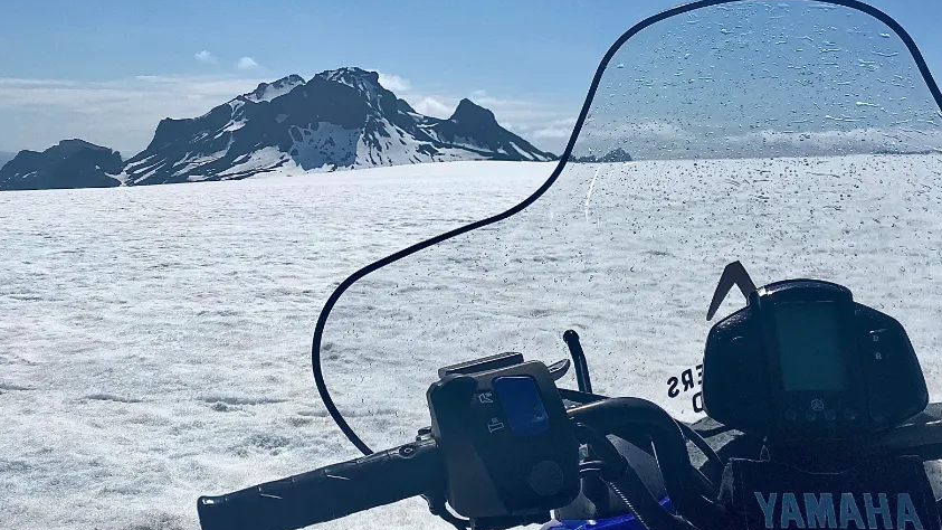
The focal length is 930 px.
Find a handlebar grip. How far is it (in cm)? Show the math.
Pixel: (317, 497)
Edge pixels: (201, 528), (439, 462)
Size in pixels = sqrt((439 - 201)**2 + (528 - 462)**2) = 247 px
Actual size ~ 13.9 cm
Depth = focal length * actual size / size in pixels = 930 * 13.9 / 247 = 52.3 cm
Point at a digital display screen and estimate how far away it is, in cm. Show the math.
Pixel: (810, 347)
Edge pixels: (798, 302), (821, 390)
Size in pixels = sqrt((821 - 798)**2 + (390 - 302)**2) = 91 px
Actual size ~ 5.6 cm
Depth = focal length * actual size / size in pixels = 930 * 5.6 / 91 = 57.2 cm
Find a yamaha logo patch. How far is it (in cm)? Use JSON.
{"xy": [835, 527], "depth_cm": 50.2}
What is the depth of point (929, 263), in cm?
76.6
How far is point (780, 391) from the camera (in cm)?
56.1
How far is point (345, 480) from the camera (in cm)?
52.9
